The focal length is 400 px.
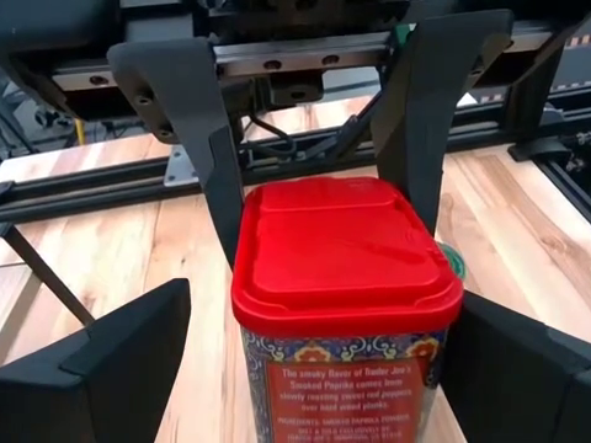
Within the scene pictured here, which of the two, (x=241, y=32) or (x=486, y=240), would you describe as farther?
(x=486, y=240)

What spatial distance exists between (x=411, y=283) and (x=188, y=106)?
0.081 m

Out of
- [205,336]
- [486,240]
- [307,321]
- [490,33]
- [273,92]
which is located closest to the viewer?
[307,321]

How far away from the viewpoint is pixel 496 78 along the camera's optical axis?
163 millimetres

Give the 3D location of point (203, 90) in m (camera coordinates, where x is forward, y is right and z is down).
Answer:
(0.115, -0.027, -0.038)

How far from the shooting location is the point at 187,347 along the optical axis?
354 millimetres

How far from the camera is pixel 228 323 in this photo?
1.209 ft

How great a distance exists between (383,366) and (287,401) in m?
0.021

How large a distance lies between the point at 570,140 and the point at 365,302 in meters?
0.576

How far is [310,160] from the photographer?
508 millimetres

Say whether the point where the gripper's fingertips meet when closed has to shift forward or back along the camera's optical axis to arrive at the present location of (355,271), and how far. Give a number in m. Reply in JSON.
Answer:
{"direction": "back", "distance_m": 0.029}

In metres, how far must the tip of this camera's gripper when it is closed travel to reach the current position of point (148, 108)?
0.081

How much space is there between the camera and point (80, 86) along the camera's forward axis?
5.34 inches

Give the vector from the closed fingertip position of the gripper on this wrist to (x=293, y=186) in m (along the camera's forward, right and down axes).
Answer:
(0.003, -0.004, -0.030)

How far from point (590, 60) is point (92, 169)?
2684 millimetres

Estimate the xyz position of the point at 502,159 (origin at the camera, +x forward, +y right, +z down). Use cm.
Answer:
(49.3, 24.8, -7.5)

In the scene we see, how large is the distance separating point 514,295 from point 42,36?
0.379 metres

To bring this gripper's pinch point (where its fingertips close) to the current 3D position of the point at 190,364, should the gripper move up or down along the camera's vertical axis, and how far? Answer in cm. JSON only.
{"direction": "down", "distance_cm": 10.5}

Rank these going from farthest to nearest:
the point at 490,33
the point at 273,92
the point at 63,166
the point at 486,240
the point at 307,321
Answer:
1. the point at 63,166
2. the point at 486,240
3. the point at 273,92
4. the point at 490,33
5. the point at 307,321

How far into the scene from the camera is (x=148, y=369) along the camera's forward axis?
0.075 meters

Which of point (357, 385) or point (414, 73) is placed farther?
point (414, 73)

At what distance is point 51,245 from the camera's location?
480 mm

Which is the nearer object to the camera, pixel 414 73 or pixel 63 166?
pixel 414 73

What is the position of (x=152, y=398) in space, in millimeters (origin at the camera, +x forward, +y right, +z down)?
(77, -29, 35)

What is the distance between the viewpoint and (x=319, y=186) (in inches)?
4.42

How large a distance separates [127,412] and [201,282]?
0.350m

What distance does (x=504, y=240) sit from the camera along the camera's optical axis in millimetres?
403
